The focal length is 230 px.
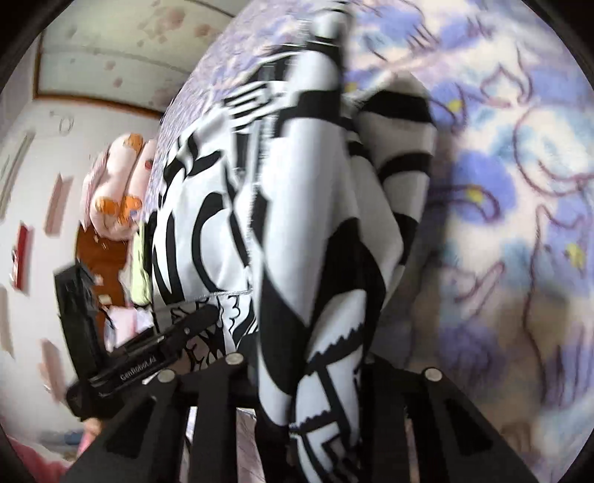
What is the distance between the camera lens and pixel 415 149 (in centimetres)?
8.6

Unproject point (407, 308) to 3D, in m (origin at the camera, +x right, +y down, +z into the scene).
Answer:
(0.067, 0.033, 0.127)

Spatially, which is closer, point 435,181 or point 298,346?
point 298,346

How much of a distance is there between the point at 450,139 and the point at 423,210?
2.01 inches

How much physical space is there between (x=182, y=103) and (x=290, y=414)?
4.116 feet

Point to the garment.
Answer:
[319,223]

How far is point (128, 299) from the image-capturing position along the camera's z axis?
3.854 feet

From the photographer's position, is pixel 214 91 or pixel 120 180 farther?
pixel 120 180

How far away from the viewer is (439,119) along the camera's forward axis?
0.107m

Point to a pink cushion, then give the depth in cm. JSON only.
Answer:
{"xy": [115, 193], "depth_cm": 95.4}

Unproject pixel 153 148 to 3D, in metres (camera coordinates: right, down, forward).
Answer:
(-0.962, -0.707, 1.154)

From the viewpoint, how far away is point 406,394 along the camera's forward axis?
0.065 m

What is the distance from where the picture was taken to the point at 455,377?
9.8 centimetres

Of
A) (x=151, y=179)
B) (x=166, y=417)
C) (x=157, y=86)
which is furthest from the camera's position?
(x=157, y=86)

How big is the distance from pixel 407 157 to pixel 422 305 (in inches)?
3.35

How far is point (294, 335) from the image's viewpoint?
0.061m

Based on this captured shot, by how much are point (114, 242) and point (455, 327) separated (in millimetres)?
1901

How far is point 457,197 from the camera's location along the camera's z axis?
10.5 cm

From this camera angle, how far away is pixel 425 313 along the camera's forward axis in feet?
0.388
